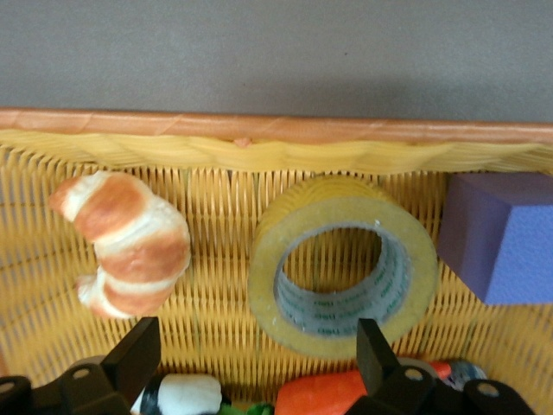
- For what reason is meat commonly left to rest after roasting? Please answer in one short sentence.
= Resting helps the meat retain its juices when it is carved.
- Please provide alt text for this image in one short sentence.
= A wicker basket holds a croissant, a roll of tape and a purple block beneath an open black gripper.
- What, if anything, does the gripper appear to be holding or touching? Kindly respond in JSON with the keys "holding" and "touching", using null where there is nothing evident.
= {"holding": null, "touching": null}
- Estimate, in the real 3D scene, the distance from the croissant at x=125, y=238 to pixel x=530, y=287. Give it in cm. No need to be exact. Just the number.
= 23
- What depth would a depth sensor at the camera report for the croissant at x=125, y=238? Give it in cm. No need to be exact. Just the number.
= 19
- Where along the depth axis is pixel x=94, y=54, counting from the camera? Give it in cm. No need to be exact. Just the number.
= 20
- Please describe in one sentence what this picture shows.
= The picture shows a woven basket on a grey surface, viewed from above two black gripper fingers, containing a croissant, a roll of yellowish tape, a purple block and several partly hidden items, including an orange one resembling a carrot.
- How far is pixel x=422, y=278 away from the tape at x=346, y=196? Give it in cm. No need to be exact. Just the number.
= 7
